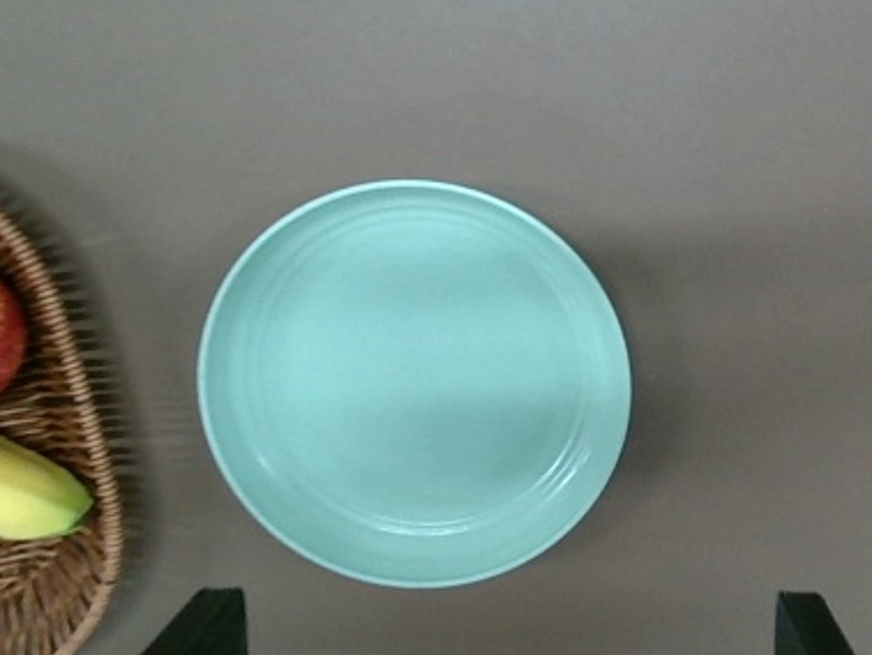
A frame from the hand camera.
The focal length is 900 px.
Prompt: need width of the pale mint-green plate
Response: 19.7 cm.

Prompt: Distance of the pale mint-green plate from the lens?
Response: 43.0 cm.

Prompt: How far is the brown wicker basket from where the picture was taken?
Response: 44.4 cm.

